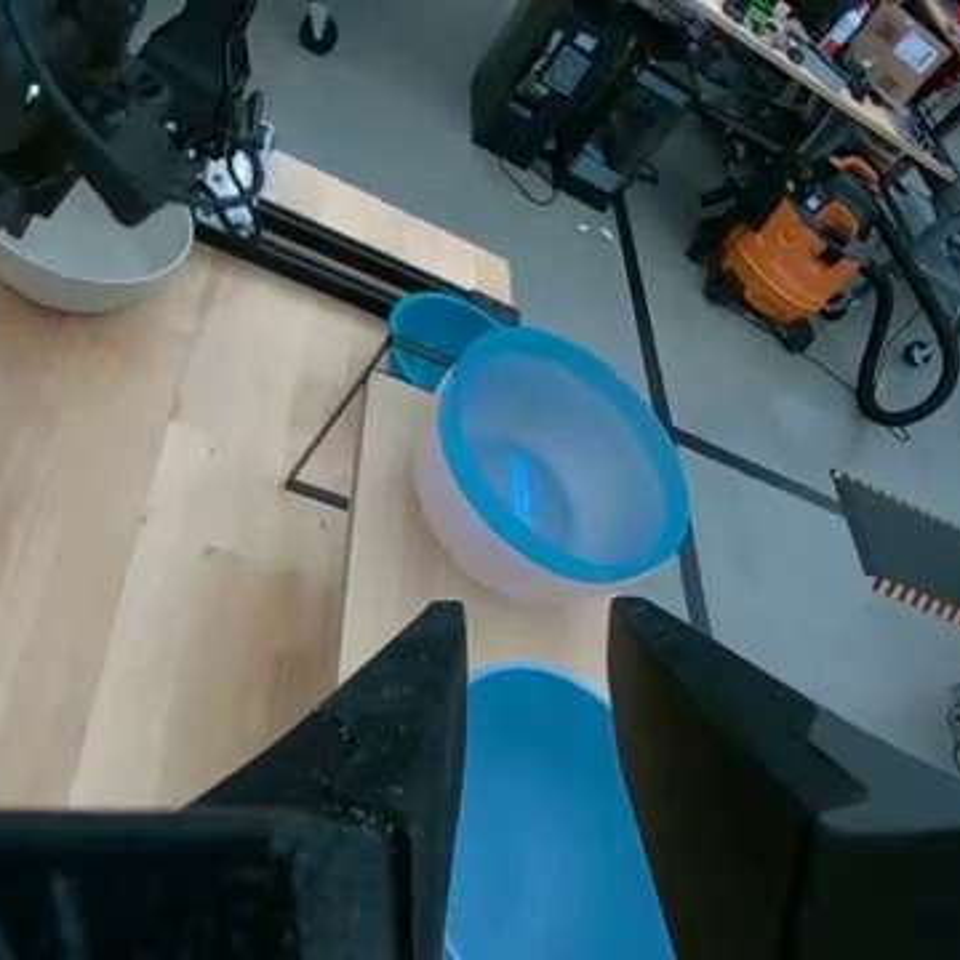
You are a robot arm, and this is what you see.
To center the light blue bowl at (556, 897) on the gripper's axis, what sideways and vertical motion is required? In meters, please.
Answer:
right by 0.039; down by 0.262
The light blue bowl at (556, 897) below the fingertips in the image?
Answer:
yes
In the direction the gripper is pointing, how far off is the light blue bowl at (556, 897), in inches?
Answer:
8.3
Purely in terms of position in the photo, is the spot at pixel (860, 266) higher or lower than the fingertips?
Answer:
higher
